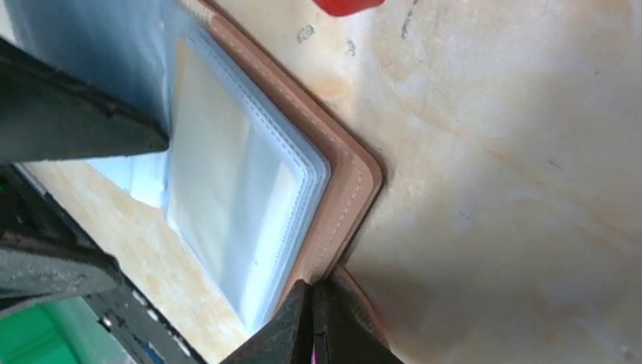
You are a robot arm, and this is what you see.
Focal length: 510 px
How much distance separates the camera from the point at (60, 45) (inches)? Leave out the unit.
Answer:
7.4
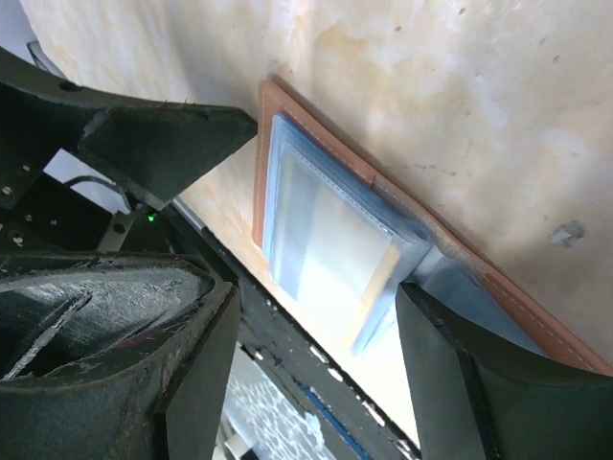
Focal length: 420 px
How much distance separates the camera from the point at (223, 274) (inches)? Leave out the unit.
Answer:
12.1
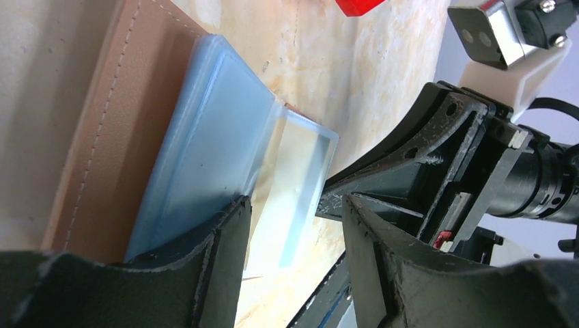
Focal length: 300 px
How much distance separates the camera from the point at (500, 238) (inches)? Leave out the unit.
Answer:
15.0
